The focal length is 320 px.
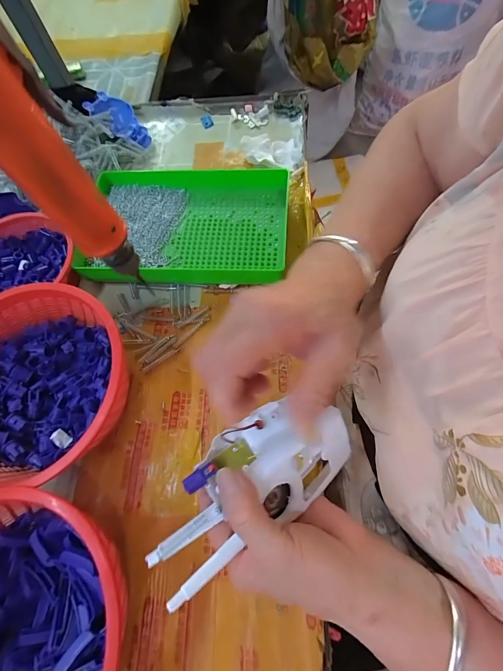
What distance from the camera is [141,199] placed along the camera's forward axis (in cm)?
41.5

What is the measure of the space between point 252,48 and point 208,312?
1365 mm

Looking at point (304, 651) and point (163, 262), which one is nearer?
point (304, 651)

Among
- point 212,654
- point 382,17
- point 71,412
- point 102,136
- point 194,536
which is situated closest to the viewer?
point 194,536

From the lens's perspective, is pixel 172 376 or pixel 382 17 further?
pixel 382 17

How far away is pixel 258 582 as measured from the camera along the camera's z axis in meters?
0.21

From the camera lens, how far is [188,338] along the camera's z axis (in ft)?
1.17

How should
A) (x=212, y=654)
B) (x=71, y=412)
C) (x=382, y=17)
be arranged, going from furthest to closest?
(x=382, y=17)
(x=71, y=412)
(x=212, y=654)

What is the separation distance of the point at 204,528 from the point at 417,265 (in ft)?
0.77

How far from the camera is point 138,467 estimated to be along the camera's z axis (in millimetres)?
314

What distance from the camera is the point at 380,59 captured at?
1.23m

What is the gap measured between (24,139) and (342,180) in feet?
4.31

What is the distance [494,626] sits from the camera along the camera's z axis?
198 millimetres

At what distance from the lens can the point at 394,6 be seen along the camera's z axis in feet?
3.23

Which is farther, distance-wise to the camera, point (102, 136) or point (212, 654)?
point (102, 136)

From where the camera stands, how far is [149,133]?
1.584 feet

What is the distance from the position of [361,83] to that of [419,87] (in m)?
0.25

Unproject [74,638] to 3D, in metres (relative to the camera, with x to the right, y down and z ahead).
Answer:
(-0.130, 0.223, 0.244)

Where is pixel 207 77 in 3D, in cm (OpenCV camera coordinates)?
(-22.5, -130.9, 162.8)

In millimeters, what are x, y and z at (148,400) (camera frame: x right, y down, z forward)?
(-107, 66, 339)

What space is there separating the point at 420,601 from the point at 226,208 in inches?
16.04

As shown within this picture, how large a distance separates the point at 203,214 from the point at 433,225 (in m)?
0.28

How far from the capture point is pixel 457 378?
18.6 centimetres
